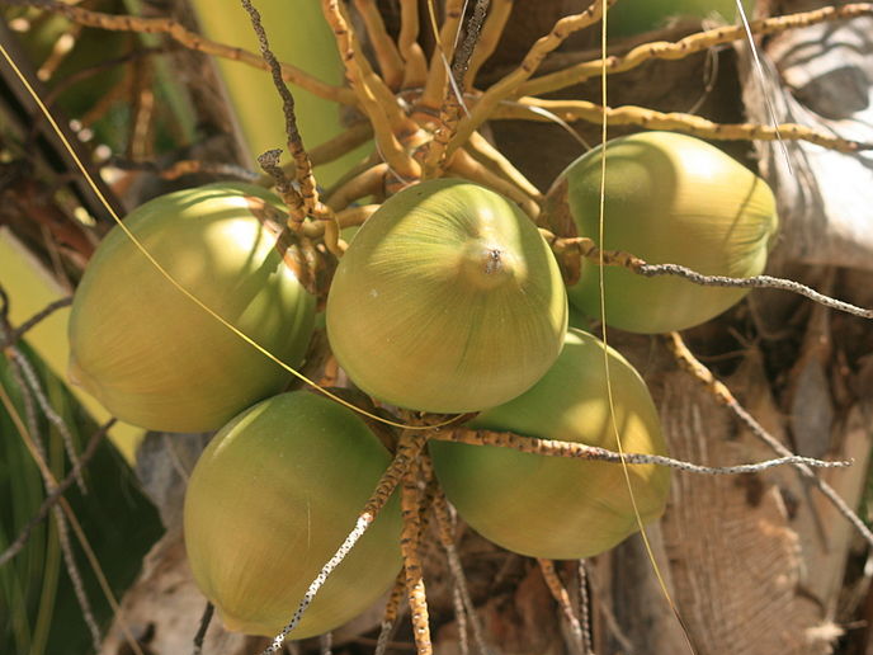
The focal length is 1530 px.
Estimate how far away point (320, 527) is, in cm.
122.6
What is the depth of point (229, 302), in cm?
124.8
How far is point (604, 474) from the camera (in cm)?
127.8
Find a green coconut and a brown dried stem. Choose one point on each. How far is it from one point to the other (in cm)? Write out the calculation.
Green coconut: at (173, 329), depth ≈ 124.4 cm
Brown dried stem: at (750, 282), depth ≈ 121.0 cm
Gap in the image plane ≈ 46.6 cm
Depth gap = 124.4 − 121.0 = 3.4 cm
Straight-line distance = √(gap in the image plane² + depth gap²) = √(46.6² + 3.4²) = 46.7 cm
